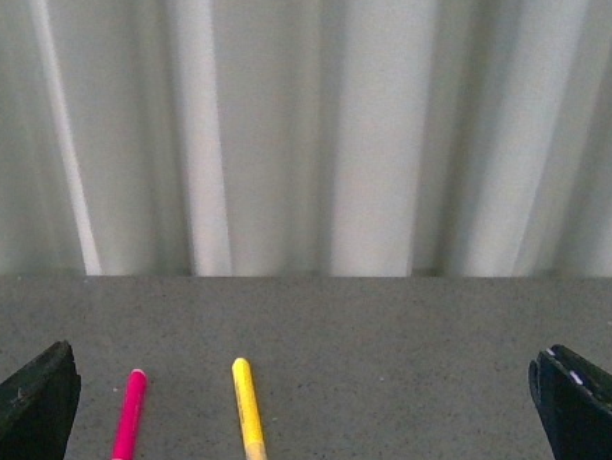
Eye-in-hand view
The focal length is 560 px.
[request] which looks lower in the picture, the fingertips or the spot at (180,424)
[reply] the spot at (180,424)
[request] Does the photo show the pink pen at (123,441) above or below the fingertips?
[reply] below
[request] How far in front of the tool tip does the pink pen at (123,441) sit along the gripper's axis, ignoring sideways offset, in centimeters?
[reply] 21.6 cm
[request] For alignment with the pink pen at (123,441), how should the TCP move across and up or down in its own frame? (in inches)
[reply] 4.2 in left and 11.1 in down
